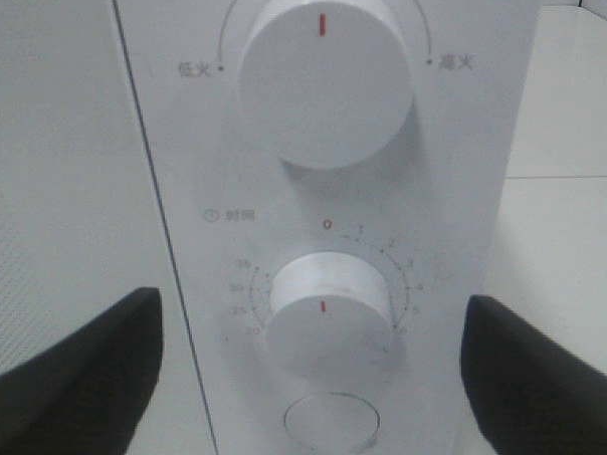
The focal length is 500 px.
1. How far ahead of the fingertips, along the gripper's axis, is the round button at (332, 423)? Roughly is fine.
4 centimetres
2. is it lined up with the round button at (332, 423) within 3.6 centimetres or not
no
